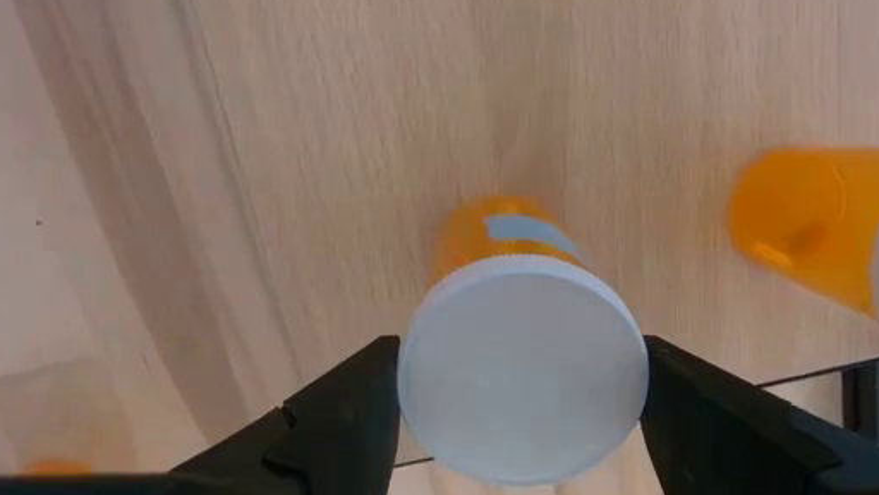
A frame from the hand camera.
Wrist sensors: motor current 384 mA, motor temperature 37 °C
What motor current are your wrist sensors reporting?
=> 384 mA
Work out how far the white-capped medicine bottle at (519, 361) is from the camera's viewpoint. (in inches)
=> 3.7 in
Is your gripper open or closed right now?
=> It is partly open, with its fingers on either side of a white cap.
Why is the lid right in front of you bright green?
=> It isn't green; it's white.
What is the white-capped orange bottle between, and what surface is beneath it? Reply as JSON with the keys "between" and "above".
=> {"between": "gripper fingers", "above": "wooden surface"}
